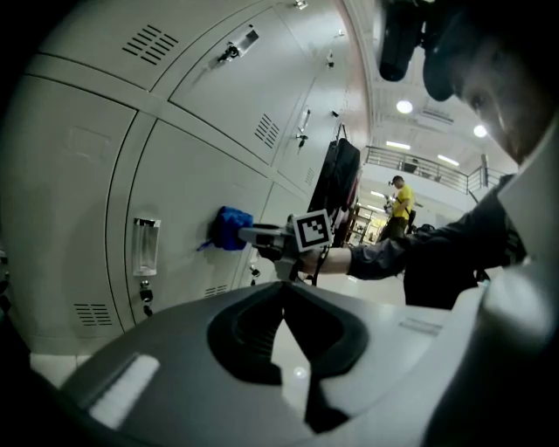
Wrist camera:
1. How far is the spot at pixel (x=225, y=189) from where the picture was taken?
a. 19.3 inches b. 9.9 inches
b
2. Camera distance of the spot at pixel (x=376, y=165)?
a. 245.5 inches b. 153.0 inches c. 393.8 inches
b
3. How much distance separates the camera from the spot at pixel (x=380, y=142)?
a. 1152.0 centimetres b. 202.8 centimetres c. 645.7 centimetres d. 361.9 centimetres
d
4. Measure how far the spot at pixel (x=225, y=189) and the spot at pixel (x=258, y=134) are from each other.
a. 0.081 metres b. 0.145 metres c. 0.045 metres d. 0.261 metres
b
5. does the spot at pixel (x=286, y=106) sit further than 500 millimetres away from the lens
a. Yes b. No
b
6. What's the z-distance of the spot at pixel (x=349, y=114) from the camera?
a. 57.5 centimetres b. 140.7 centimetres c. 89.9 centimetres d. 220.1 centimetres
d
